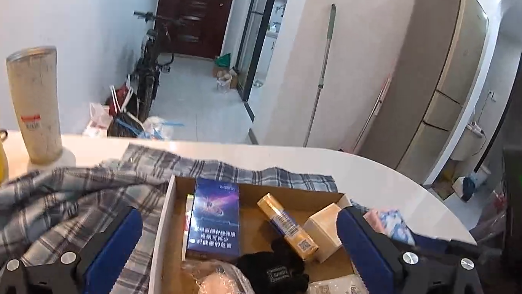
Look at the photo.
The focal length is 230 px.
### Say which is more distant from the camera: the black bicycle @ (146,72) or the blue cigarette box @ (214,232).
black bicycle

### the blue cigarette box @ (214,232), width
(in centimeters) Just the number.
4.9

